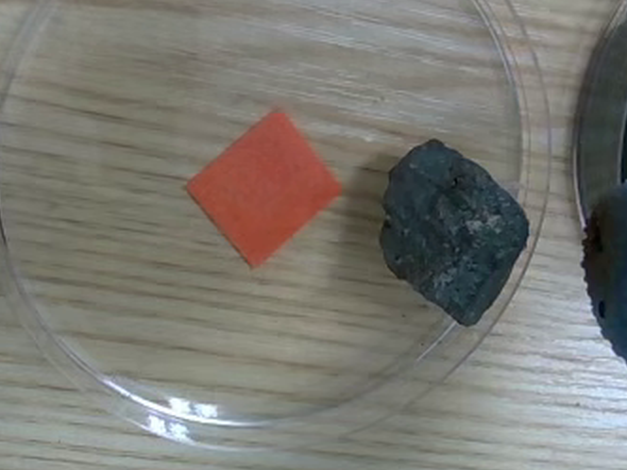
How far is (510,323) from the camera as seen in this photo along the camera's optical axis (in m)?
0.15

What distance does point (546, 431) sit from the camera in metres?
0.16

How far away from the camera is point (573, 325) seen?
153 mm

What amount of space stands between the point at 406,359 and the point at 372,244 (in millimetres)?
24

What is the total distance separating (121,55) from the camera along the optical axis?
0.12 metres

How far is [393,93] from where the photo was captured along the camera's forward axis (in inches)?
5.16

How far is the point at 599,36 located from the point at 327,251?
0.06 meters

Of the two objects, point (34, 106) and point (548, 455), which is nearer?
point (34, 106)

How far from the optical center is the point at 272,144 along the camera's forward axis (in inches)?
5.03

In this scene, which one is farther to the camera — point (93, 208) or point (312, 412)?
point (312, 412)

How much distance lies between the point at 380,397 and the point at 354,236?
33mm

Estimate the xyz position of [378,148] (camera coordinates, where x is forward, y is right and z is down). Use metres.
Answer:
(0.133, 0.011, -0.015)

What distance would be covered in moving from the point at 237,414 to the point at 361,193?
47 millimetres

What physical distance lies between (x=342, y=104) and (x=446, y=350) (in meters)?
0.05

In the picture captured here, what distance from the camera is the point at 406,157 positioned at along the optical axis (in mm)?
130

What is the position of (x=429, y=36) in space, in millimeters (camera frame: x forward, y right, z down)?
(130, 20, -34)

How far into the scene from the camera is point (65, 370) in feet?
0.42

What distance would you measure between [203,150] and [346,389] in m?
0.05

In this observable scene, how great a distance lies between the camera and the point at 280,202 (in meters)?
0.13

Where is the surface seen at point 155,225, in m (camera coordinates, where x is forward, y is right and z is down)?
(0.126, -0.027, -0.002)
